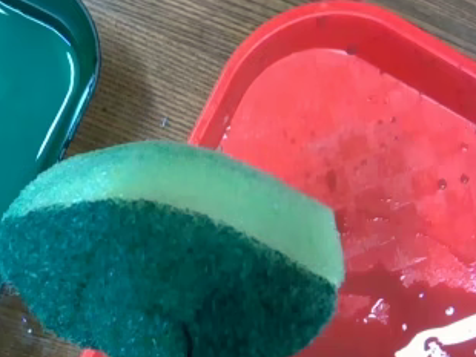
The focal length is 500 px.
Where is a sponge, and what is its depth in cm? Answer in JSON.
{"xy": [171, 256], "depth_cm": 7.0}
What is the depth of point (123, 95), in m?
0.191
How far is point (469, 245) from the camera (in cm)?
20.9
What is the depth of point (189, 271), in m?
0.071
